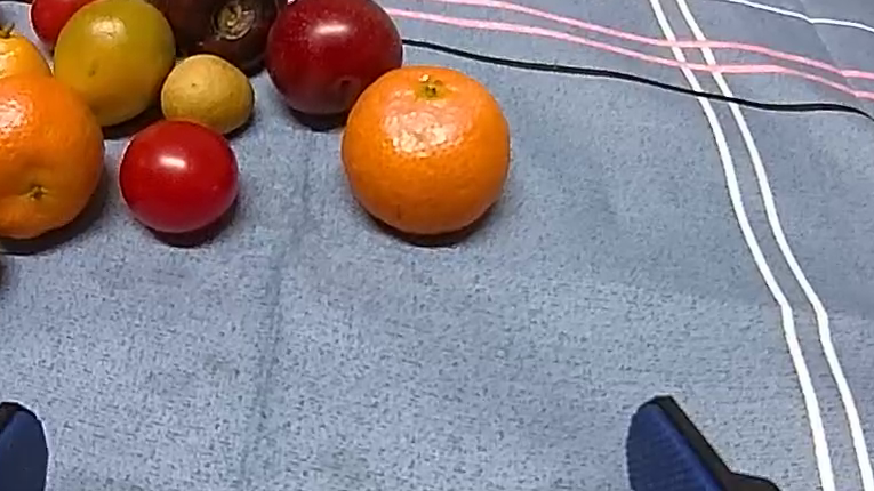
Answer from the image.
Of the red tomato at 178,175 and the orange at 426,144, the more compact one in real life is the red tomato.
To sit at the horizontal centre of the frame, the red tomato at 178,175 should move right.
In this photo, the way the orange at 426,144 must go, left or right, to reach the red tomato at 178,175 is left.
